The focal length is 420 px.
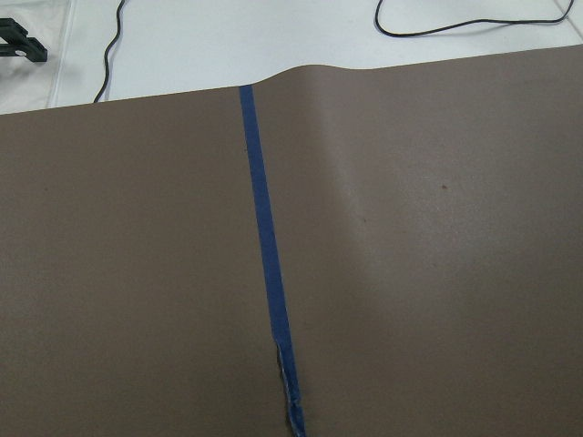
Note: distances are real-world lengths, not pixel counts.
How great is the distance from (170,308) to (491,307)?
0.186 metres

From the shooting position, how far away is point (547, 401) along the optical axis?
219 millimetres

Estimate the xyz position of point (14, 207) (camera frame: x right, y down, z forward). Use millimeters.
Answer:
(-186, -9, 284)

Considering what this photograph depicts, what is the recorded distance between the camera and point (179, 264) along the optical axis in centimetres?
26.2

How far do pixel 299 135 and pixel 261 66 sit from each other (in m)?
0.227

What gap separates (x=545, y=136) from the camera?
0.305 m

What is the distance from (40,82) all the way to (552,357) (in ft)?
1.814

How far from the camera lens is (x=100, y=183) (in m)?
0.292

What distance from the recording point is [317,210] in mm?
277

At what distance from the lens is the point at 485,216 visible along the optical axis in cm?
27.3

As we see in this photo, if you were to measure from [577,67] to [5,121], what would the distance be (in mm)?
448

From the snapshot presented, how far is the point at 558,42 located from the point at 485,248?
40.5cm

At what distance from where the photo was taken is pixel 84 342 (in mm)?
240

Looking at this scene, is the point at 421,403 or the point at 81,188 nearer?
the point at 421,403

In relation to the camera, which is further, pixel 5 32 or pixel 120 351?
pixel 5 32

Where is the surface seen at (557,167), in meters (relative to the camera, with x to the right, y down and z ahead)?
(0.183, -0.037, 0.291)

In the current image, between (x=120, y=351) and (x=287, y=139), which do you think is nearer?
(x=120, y=351)

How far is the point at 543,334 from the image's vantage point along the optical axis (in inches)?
9.26

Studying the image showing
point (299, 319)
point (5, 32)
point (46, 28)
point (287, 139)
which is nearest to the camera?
point (299, 319)

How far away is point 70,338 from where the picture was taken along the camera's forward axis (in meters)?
0.241

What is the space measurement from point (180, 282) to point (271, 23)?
40.0 centimetres

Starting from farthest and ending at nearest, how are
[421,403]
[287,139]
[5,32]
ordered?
[5,32], [287,139], [421,403]

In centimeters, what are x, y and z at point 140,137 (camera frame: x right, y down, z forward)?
(-11.1, -6.2, 31.0)
